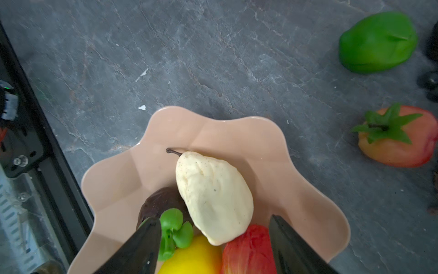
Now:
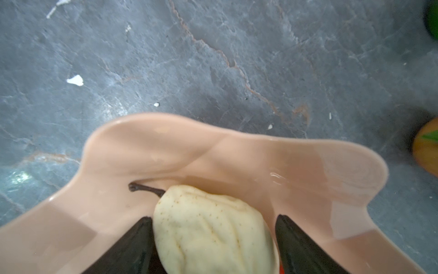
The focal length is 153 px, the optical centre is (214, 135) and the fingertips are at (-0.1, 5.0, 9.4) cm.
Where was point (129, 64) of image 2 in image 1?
[168, 98]
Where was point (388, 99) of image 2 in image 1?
[329, 109]
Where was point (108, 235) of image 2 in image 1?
[147, 189]
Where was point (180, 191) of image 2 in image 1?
[189, 153]
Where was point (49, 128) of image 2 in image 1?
[126, 131]
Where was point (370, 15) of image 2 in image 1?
[301, 63]
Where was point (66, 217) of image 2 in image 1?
[133, 164]
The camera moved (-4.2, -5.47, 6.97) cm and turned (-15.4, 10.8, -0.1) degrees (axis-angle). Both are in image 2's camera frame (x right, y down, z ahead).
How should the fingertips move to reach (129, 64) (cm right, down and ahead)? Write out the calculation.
In image 1: (168, 98)
Lens distortion: small
Without the rotation = (168, 98) rotated by (15.4, -10.8, 0.1) degrees = (126, 44)
Disparity in y = 44 - 64 = -20 px
Pixels from centre = 44 - 135 = -91 px
Depth = (focal length * move down - pixels from centre * move ahead) / disparity = (153 * (-5.47) - (-91) * 6.97) / (-20) = (-836.91 - (-634.27)) / (-20) = -202.64 / (-20) = 10.1 cm
Right of the camera: about -5.5 cm
Down from the camera: about -4.4 cm
From the fingertips = (right, down, depth) - fingertips = (-5.5, -4.4, 10.1) - (-0.1, 5.0, 9.4) = (-5.4, -9.4, 0.7) cm
Is that point where the fingertips would close? no
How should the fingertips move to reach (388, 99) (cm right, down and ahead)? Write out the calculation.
In image 1: (329, 109)
Lens distortion: small
Without the rotation = (329, 109) rotated by (15.4, -10.8, 0.1) degrees = (296, 70)
Disparity in x = 296 - 388 = -92 px
Pixels from centre = 296 - 214 = 82 px
Depth = (focal length * move right - pixels from centre * move ahead) / disparity = (153 * (-4.2) - 82 * 6.97) / (-92) = (-642.6 - 571.54) / (-92) = -1214.14 / (-92) = 13.2 cm
Right of the camera = (x - centre x) * depth / focal length = (388 - 214) * 13.2 / 153 = 15.0 cm
Down from the camera = (y - centre y) * depth / focal length = (99 - 135) * 13.2 / 153 = -3.1 cm
From the fingertips = (right, down, depth) - fingertips = (15.0, -3.1, 13.2) - (-0.1, 5.0, 9.4) = (15.1, -8.1, 3.8) cm
Is that point where the fingertips would close? no
